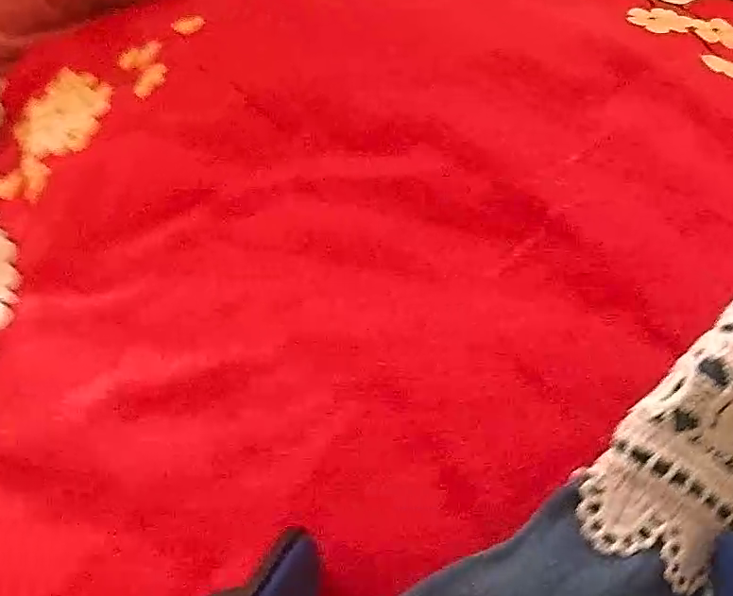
The distance between the lens and point [283, 336] is 157 mm.
Point [39, 297] lies at a distance from point [380, 341] of about 141 mm.
Point [127, 463] appears at a camera distance of 147 mm.
